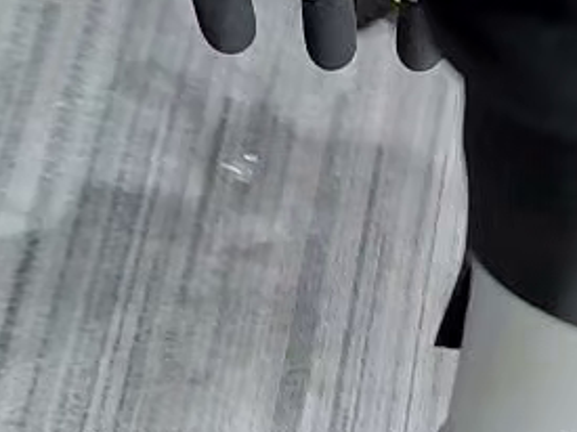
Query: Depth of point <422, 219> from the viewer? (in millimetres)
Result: About 751 mm.
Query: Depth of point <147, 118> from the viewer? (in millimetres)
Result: About 646 mm.
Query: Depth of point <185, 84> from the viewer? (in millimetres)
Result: About 659 mm.
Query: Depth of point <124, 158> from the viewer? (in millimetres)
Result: About 637 mm.
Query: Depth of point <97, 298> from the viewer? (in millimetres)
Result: About 621 mm.
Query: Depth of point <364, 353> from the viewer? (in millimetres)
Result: About 712 mm.
